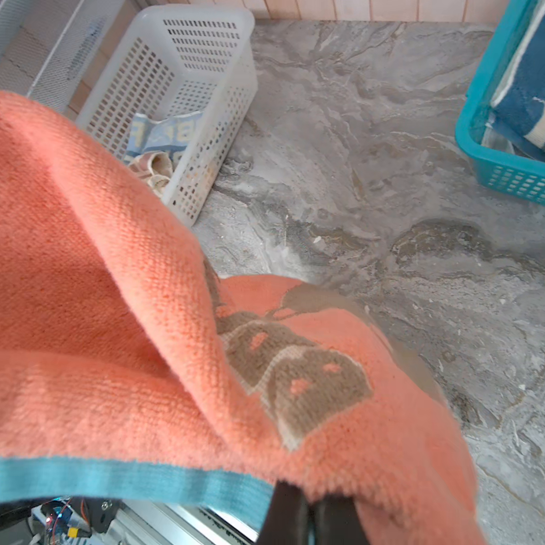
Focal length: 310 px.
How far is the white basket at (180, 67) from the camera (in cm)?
53.7
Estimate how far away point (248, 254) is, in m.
0.465
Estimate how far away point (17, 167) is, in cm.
10.7
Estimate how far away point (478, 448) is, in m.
0.319
